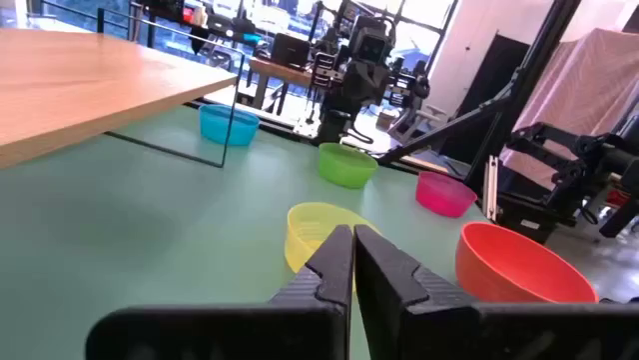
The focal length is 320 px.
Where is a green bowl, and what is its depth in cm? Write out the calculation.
Pixel: (346, 166)
Edge pixels: (320, 158), (371, 175)
Span in pixels = √((371 - 320)² + (175 - 158)²) = 54 px
Physical span ≈ 10.1 cm
Depth = focal length · physical span / span in pixels = 320 · 10.1 / 54 = 59.9 cm
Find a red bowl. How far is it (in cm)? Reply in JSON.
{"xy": [495, 280], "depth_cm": 33.0}
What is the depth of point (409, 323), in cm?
5.7
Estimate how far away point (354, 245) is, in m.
0.091
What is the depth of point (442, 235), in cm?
53.5
